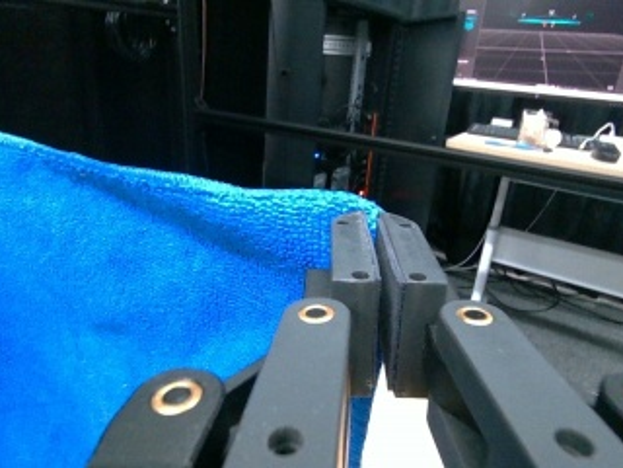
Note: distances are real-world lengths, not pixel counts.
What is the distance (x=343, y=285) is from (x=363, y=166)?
81.26 inches

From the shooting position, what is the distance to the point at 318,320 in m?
0.070

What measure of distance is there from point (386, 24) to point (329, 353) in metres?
2.082

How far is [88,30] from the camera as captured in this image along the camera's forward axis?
4.191ft

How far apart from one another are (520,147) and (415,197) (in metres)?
0.558

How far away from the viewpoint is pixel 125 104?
1421 millimetres

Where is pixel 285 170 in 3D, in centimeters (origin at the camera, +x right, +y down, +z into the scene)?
(-9.8, -24.4, 164.6)

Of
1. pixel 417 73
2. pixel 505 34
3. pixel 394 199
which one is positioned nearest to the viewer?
pixel 505 34

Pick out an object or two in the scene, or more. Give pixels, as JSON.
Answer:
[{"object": "towel", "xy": [102, 293]}]

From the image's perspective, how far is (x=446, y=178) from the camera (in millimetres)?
1970

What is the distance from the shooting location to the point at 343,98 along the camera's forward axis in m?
2.042

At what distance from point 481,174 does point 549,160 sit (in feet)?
2.816

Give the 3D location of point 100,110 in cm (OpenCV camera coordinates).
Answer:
(-66.6, -39.1, 137.3)

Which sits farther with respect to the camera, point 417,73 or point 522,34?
point 417,73

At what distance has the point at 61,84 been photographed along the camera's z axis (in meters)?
1.276

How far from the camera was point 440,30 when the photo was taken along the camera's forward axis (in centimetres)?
147.8

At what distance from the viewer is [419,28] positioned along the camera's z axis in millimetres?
1683

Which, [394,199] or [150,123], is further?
[394,199]
